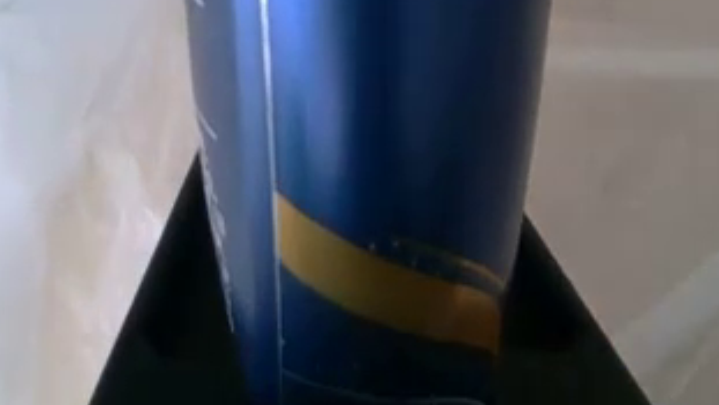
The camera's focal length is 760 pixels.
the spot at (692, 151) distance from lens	0.183 metres.
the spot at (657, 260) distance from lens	0.176 metres.
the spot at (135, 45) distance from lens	0.166 metres.
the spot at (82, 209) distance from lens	0.162 metres.
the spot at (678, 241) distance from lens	0.176 metres.
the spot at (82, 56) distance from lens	0.161 metres.
